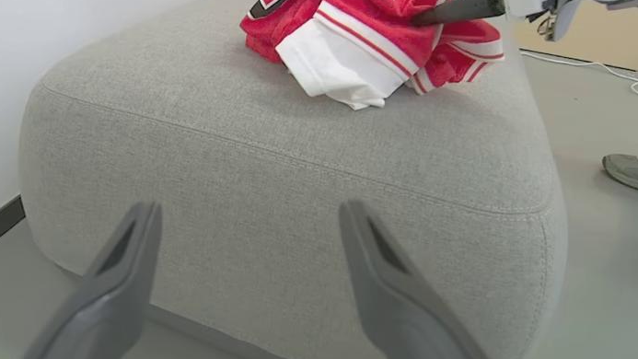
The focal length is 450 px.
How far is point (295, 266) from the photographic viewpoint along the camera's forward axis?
0.377m

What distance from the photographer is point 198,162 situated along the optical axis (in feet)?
1.216

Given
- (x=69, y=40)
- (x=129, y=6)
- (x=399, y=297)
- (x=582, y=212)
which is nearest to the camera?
(x=399, y=297)

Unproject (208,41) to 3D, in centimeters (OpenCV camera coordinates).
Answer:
(-11.7, -14.7, 46.2)

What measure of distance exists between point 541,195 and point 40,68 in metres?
0.672

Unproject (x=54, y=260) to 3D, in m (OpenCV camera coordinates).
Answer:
(-0.291, 0.091, 0.470)

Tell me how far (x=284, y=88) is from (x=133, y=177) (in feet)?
0.513

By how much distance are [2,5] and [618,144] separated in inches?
54.73

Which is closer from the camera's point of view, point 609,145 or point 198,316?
point 198,316

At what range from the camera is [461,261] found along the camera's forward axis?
1.153 feet

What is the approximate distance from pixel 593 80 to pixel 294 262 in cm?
164.3

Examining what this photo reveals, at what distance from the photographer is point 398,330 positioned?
0.078 metres

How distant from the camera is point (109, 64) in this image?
41.5 centimetres

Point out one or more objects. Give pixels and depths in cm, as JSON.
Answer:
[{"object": "jersey", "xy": [352, 26], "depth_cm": 37.0}, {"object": "sofa", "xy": [269, 155], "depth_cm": 36.4}]

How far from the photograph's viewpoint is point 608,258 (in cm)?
84.4

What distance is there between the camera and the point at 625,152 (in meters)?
1.203

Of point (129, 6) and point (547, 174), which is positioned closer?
point (547, 174)

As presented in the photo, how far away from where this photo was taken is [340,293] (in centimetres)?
37.8
